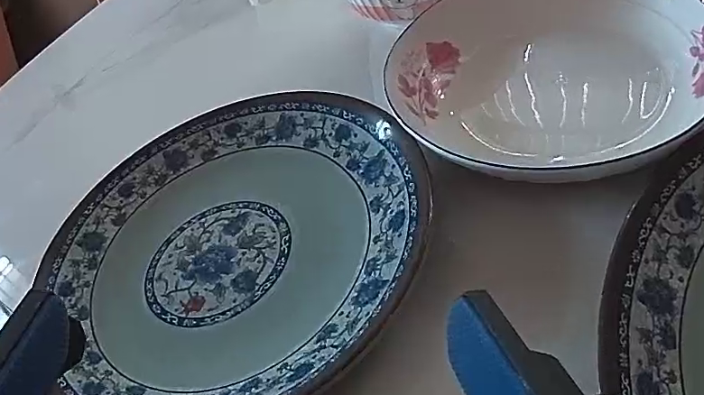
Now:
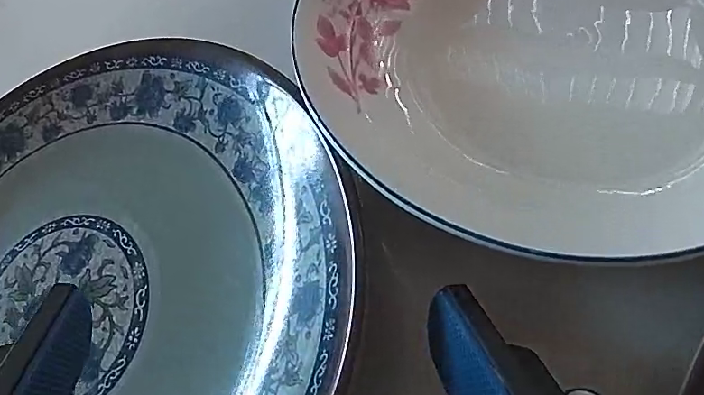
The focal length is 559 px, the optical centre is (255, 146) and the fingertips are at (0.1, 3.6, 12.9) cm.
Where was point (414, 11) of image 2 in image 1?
[459, 74]
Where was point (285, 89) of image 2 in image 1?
[380, 113]
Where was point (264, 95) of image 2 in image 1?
[368, 120]
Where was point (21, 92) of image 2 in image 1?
[185, 127]
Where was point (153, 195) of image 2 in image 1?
[290, 187]
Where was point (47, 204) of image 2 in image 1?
[207, 198]
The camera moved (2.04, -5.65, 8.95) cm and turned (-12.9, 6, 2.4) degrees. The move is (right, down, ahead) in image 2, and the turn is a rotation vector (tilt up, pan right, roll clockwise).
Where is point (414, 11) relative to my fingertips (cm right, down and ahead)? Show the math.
Match in image 1: (459, 74)
Lens distortion: small
Without the rotation = (459, 74) rotated by (12.9, -6, -2.4) degrees = (398, -63)
Shift in y = -63 − 11 = -74 px
Pixels from centre = -63 − 146 = -209 px
Depth = (focal length × move down − pixels from centre × move ahead) / shift = (559 × (-5.65) − (-209) × 8.95) / (-74) = (-3158.35 − (-1870.55)) / (-74) = -1287.8 / (-74) = 17.4 cm
Right of the camera ≈ 5.2 cm
Down from the camera ≈ -4.5 cm
From the fingertips = (right, down, depth) − fingertips = (5.2, -4.5, 17.4) − (0.1, 3.6, 12.9) = (5.1, -8.1, 4.5) cm
Between the fingers? no
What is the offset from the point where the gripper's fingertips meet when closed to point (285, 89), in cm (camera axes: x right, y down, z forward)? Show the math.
Match in image 1: (380, 113)
Lens distortion: small
Without the rotation = (380, 113) rotated by (12.9, -6, -2.4) degrees = (319, -20)
Shift in y = -20 − 89 = -109 px
Pixels from centre = -20 − 146 = -166 px
Depth = (focal length × move down − pixels from centre × move ahead) / shift = (559 × (-5.65) − (-166) × 8.95) / (-109) = (-3158.35 − (-1485.7)) / (-109) = -1672.65 / (-109) = 15.3 cm
Right of the camera = (x − centre x) × depth / focal length = (285 − 255) × 15.3 / 559 = 0.8 cm
Down from the camera = (y − centre y) × depth / focal length = (89 − 146) × 15.3 / 559 = -1.6 cm
From the fingertips = (right, down, depth) − fingertips = (0.8, -1.6, 15.3) − (0.1, 3.6, 12.9) = (0.7, -5.2, 2.4) cm
Between the fingers? no
